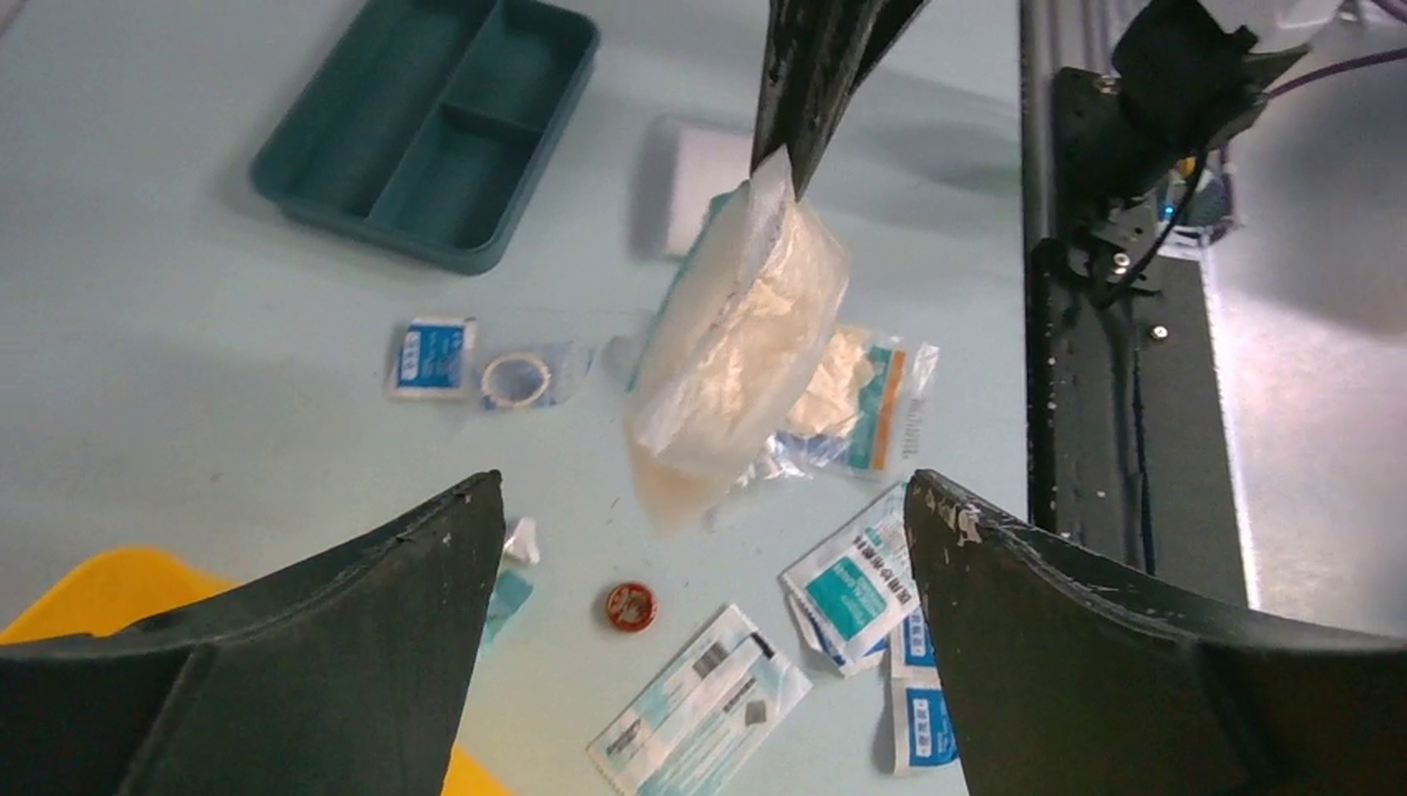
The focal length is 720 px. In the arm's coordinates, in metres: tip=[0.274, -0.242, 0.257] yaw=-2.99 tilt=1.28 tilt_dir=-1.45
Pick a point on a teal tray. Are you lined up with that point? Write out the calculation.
Teal tray: at (407, 150)
Spot straight below the gripper: (701, 490)
Offset right in the picture ≈ -0.166 m
Offset up in the picture ≈ 0.277 m
Picture right, in the arm's axes = (cos(yaw), sin(yaw)) = (cos(-2.99), sin(-2.99)) = (-0.989, -0.151)
Picture up, in the arm's axes = (-sin(yaw), cos(yaw)) = (0.151, -0.989)
Move = offset right × picture right + offset up × picture up = -0.166 × (-0.989, -0.151) + 0.277 × (0.151, -0.989) = (0.206, -0.249) m
Goal = tip + move = (0.274, -0.242) + (0.206, -0.249) = (0.480, -0.491) m
Length of the move = √(0.206² + (-0.249)²) = 0.323 m
Lined up (within 0.02 m)? 0.323 ≥ 0.02, so no
